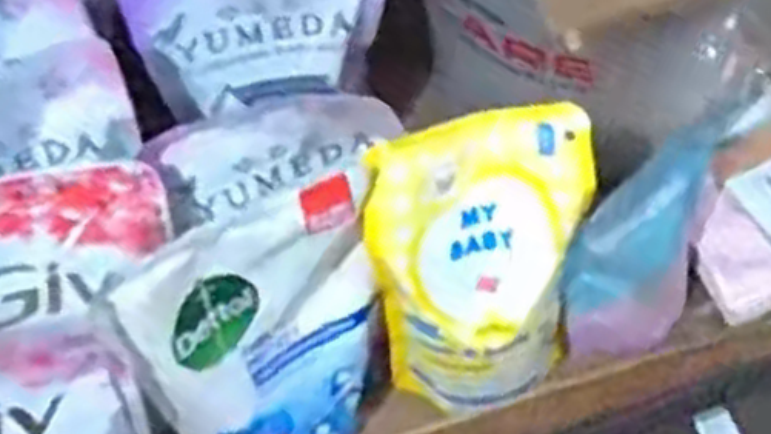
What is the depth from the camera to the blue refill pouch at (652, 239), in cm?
62.7
